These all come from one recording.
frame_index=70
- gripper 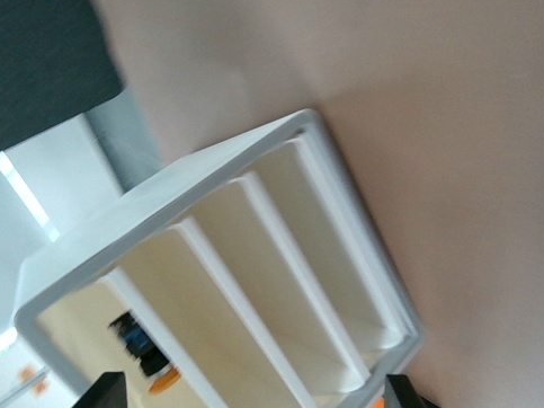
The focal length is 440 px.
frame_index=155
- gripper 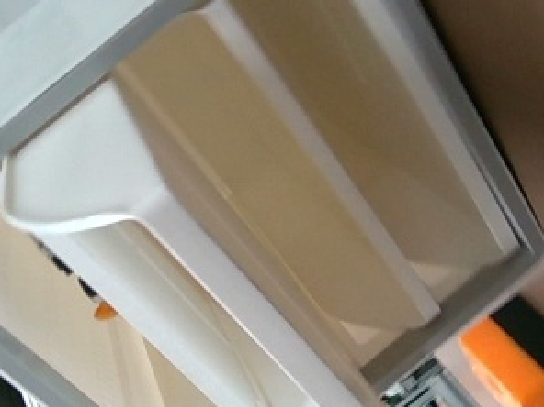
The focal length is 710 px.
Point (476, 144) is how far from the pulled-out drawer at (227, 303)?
22.2 centimeters
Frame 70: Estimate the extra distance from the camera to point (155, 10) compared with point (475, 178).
22.2 centimeters
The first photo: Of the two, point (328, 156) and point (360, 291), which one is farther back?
Point (360, 291)
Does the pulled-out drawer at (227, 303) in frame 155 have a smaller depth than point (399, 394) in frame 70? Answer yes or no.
No
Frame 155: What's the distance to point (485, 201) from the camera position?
43.9 centimeters
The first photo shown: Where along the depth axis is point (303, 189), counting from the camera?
44.5 centimeters
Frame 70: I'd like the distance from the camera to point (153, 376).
37.9 centimeters
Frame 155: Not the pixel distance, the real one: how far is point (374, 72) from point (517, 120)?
9.9 centimeters
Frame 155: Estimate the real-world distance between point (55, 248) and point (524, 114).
24.5 centimeters
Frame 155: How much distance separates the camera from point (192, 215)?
23.6 centimeters
